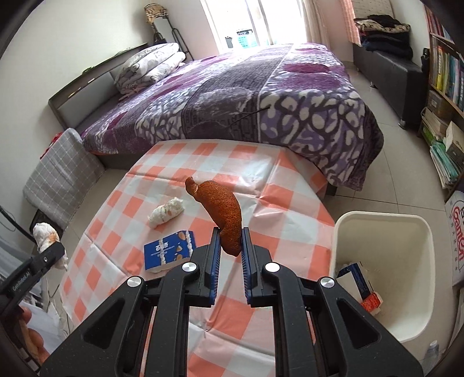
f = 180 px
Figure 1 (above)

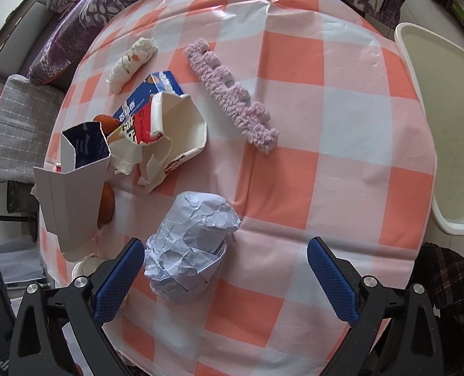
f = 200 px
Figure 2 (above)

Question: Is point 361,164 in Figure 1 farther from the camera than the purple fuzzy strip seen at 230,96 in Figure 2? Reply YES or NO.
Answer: YES

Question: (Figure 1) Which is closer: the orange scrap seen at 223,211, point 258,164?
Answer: The orange scrap seen at 223,211

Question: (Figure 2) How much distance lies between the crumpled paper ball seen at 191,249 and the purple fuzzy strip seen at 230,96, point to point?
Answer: 4.6 inches

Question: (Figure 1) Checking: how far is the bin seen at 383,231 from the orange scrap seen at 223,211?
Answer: 12.8 inches

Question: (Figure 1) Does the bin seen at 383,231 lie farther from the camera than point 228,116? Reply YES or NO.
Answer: NO

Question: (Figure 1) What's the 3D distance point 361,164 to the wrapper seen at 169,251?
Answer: 19.2 inches

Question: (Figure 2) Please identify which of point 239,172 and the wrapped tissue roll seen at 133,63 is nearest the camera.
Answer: Point 239,172

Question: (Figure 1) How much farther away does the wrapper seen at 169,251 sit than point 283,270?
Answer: 8.6 inches

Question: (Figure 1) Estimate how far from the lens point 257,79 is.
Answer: 20.7 inches

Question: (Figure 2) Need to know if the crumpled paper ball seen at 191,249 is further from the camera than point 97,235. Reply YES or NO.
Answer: NO

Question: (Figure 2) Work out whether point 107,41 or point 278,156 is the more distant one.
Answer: Point 107,41

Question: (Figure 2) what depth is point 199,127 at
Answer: 6.6 inches

